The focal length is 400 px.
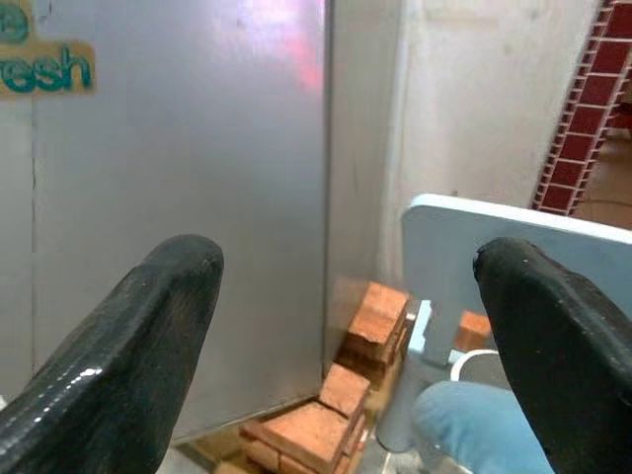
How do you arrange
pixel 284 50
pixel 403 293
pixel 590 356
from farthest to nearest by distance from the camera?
pixel 403 293 → pixel 284 50 → pixel 590 356

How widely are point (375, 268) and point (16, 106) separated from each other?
0.818 metres

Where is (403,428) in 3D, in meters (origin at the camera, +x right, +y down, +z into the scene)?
(0.184, 0.406, 0.827)

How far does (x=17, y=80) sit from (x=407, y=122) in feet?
2.241

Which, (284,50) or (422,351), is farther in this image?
(422,351)

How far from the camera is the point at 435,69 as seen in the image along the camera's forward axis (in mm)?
770

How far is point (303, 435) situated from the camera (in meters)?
0.697

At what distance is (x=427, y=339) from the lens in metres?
0.697

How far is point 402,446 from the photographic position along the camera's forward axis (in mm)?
846

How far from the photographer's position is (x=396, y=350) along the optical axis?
37.66 inches

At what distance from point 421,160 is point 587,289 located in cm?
83.7

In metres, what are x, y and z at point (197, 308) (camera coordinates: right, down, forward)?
(-0.025, 0.016, 0.084)

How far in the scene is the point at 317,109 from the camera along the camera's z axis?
18.47 inches

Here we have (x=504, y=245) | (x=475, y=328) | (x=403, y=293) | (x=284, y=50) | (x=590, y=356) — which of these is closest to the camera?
(x=590, y=356)

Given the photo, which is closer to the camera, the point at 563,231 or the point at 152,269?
the point at 152,269

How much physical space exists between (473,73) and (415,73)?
0.110 meters

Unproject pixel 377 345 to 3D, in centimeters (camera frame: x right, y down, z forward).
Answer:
(13.9, 25.0, 88.7)

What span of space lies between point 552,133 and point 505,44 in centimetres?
18.2

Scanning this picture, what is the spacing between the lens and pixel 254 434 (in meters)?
0.749

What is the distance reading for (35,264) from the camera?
16.37 inches

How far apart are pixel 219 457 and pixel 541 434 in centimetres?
88.2

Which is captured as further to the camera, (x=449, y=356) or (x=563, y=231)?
(x=449, y=356)

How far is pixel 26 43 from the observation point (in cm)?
33.2
